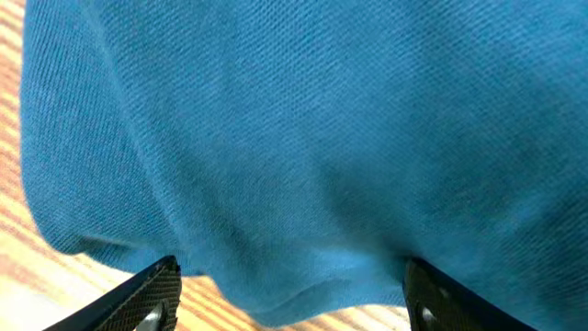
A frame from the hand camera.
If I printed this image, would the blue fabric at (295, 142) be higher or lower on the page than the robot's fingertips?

higher

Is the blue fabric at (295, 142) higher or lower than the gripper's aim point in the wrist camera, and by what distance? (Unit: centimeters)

up: 4.3

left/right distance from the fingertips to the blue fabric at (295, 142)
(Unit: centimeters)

right: 0.1

